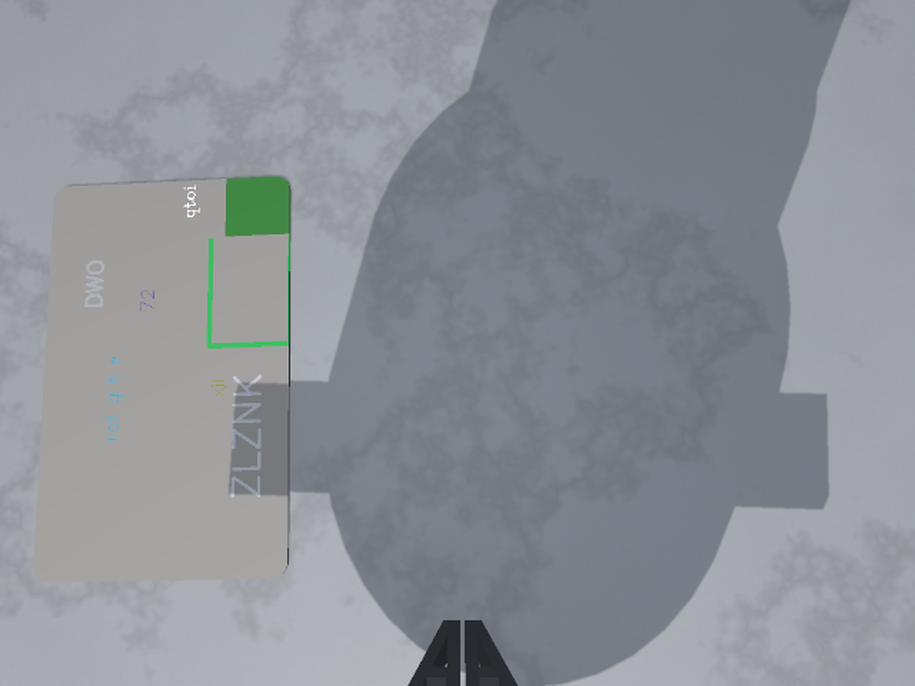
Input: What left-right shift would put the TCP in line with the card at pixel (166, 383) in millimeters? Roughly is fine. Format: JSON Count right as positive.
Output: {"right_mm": -64}
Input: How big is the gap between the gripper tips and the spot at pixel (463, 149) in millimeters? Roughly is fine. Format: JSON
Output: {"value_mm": 101}
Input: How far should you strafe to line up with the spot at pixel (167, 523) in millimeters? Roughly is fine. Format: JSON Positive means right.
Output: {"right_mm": -62}
